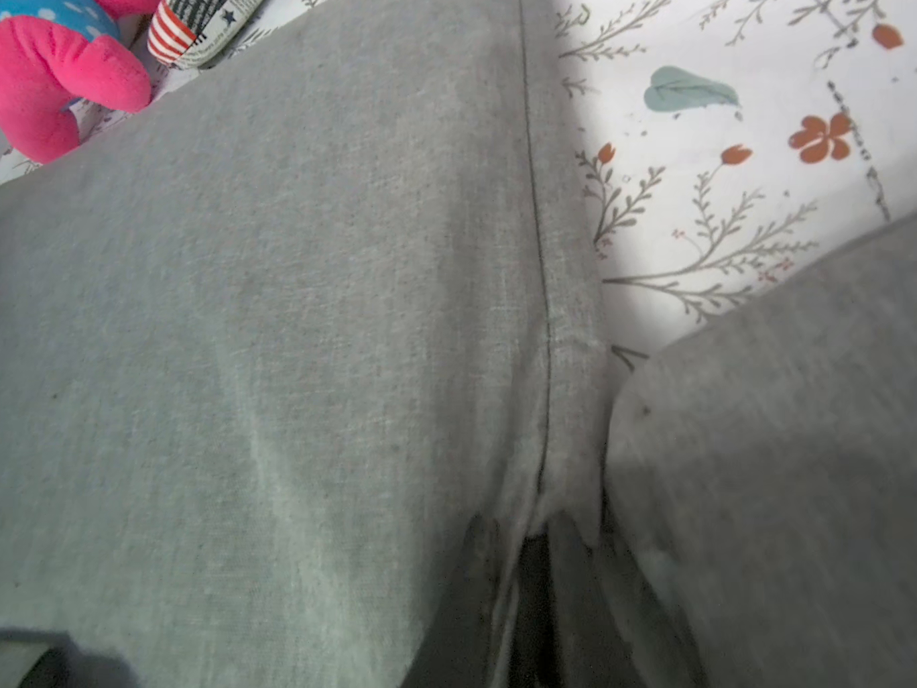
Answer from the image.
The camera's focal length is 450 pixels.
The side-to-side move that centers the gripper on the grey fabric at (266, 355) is 7.5 centimeters left.
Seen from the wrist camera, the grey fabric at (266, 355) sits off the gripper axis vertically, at 1.5 centimeters up.
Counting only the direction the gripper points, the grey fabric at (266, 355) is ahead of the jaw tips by 4.6 centimeters.
